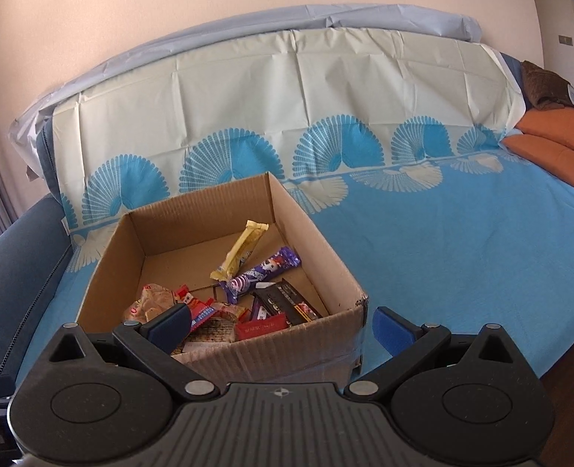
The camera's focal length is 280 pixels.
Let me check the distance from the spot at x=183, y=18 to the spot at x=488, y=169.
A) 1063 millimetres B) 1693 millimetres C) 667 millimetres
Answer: A) 1063 millimetres
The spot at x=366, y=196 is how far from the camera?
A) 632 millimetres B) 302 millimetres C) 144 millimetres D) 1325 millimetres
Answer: A) 632 millimetres
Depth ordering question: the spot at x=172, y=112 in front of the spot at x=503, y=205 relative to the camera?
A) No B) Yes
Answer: A) No
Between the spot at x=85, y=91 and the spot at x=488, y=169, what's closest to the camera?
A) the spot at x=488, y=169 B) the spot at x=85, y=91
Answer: B) the spot at x=85, y=91
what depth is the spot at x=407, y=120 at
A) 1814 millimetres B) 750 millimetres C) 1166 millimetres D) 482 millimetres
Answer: B) 750 millimetres
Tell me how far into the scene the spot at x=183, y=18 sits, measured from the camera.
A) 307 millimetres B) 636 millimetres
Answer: B) 636 millimetres
